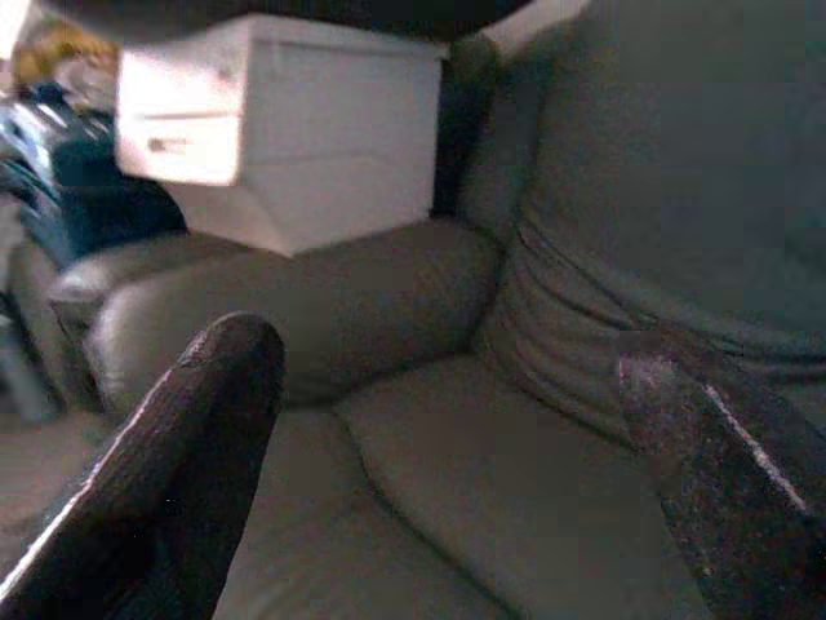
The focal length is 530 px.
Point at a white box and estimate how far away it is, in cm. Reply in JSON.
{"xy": [300, 123], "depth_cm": 62.6}
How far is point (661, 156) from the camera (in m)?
0.613
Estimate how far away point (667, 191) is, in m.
0.608
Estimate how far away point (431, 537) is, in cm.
50.0
